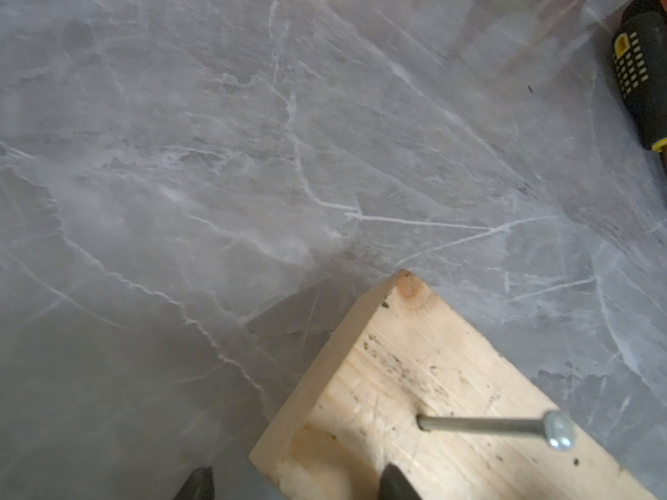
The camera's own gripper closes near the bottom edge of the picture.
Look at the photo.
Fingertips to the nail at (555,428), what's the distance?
2.5 in
